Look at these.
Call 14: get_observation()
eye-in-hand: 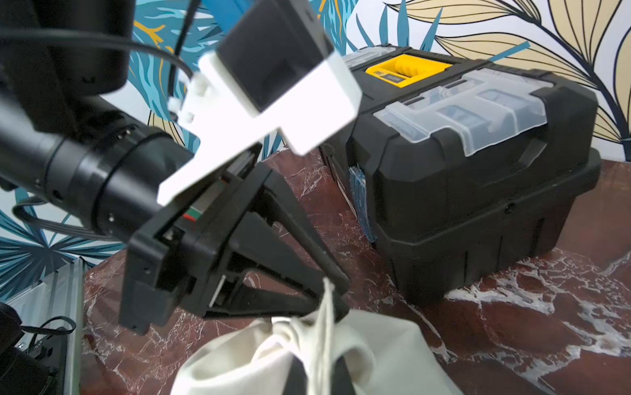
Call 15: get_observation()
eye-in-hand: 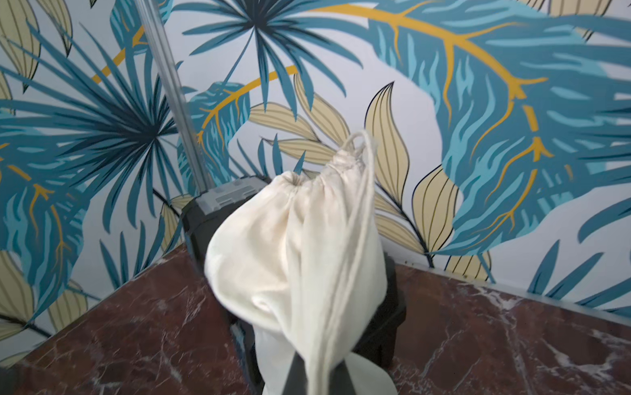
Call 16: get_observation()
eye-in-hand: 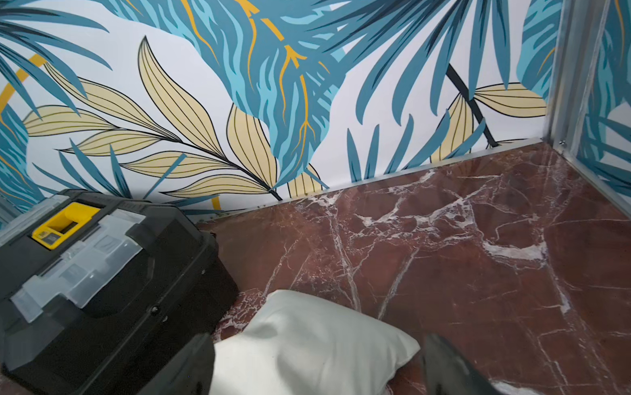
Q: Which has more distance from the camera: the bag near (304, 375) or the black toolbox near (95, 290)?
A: the black toolbox
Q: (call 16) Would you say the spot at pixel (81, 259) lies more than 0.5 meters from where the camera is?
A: no
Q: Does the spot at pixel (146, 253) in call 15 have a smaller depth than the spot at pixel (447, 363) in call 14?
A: no
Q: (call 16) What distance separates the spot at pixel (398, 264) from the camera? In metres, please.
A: 0.379 meters
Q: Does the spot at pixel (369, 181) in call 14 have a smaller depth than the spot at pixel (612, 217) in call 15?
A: yes
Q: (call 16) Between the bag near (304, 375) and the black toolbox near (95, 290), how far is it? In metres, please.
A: 0.222 meters
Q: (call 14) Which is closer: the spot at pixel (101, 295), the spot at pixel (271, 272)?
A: the spot at pixel (271, 272)
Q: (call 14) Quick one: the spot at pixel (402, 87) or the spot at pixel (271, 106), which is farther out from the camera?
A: the spot at pixel (402, 87)
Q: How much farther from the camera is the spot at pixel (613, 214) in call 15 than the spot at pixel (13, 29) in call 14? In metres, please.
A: 0.307 meters
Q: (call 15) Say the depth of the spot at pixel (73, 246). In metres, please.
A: 0.600 meters
